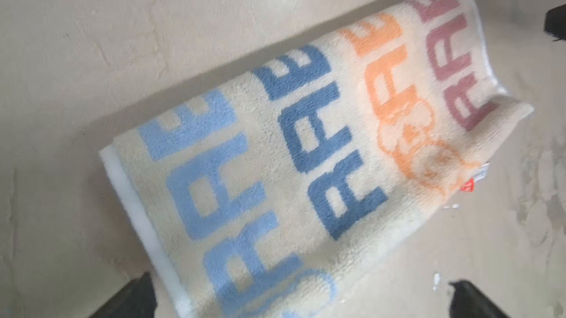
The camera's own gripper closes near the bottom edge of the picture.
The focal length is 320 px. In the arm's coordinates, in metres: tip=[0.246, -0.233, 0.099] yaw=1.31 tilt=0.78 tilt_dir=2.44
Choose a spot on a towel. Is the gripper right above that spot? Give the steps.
Towel: pixel (282, 178)
Spot straight below the gripper: (239, 259)
Offset right in the picture ≈ 0.020 m
Offset up in the picture ≈ 0.037 m
Picture right, in the arm's axes = (cos(yaw), sin(yaw)) = (cos(1.31), sin(1.31)) = (0.258, 0.966)
Picture up, in the arm's axes = (-sin(yaw), cos(yaw)) = (-0.966, 0.258)
Move = offset right × picture right + offset up × picture up = 0.020 × (0.258, 0.966) + 0.037 × (-0.966, 0.258) = (-0.031, 0.029) m
New position = tip + move = (0.246, -0.233) + (-0.031, 0.029) = (0.215, -0.204) m
Distance to move = √((-0.031)² + 0.029²) = 0.042 m
Lined up (within 0.02 m)? 0.042 ≥ 0.02, so no
